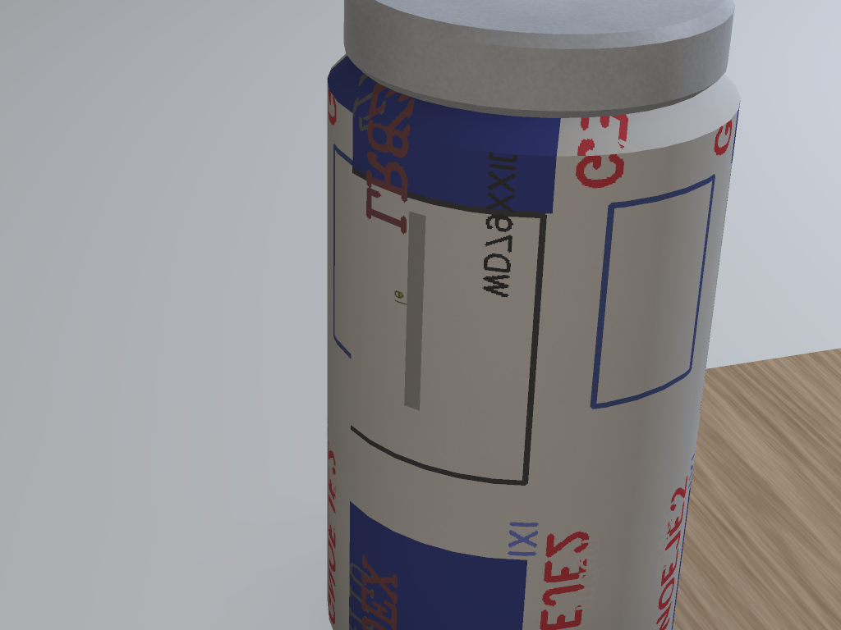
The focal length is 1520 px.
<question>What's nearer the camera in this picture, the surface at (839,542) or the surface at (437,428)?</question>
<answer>surface at (437,428)</answer>
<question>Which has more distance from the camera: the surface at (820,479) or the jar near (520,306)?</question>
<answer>surface at (820,479)</answer>
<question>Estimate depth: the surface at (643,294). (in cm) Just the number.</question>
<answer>27.9</answer>
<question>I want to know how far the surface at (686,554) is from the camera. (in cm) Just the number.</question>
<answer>38.3</answer>
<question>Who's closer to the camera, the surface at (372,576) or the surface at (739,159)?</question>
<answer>surface at (372,576)</answer>
